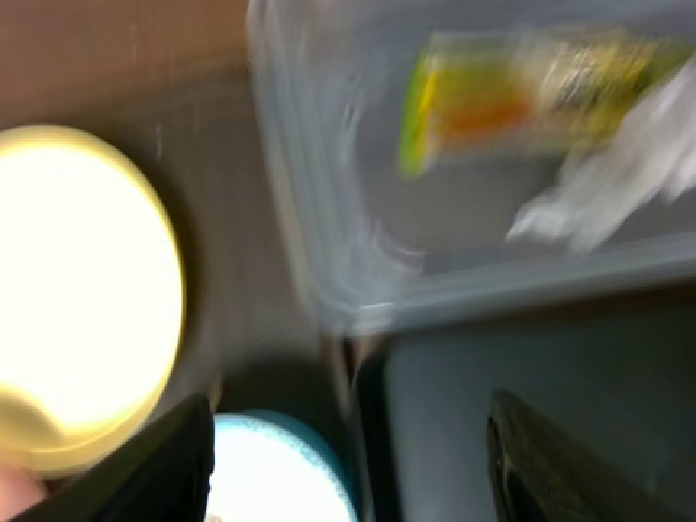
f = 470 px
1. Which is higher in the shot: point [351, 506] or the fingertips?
The fingertips.
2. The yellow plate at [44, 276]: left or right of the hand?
Left.
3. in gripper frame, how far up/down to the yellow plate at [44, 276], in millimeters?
58 mm down.
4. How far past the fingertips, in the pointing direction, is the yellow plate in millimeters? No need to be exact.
Roughly 185 mm.
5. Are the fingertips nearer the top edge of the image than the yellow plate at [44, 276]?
No.
